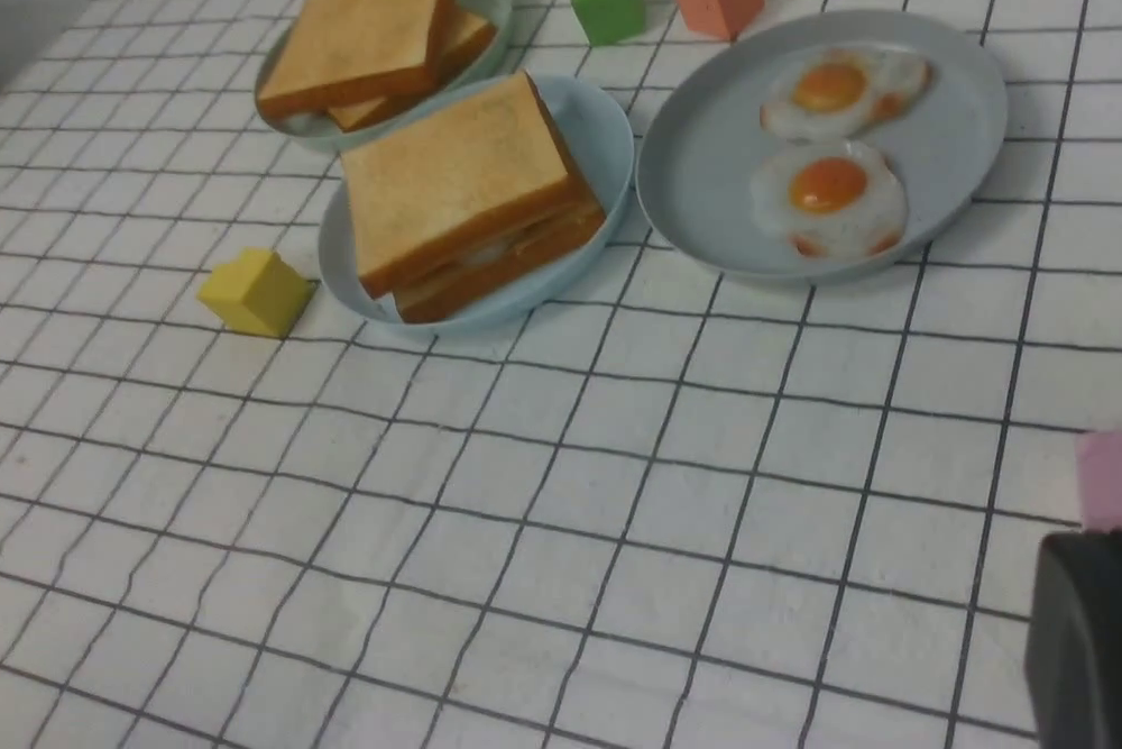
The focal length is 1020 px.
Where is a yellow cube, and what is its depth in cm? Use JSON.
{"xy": [257, 292], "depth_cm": 54.4}
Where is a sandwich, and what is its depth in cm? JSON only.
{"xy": [371, 23], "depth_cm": 65.2}
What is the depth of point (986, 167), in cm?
45.8
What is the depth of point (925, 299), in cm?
45.1
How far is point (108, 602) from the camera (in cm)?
48.6
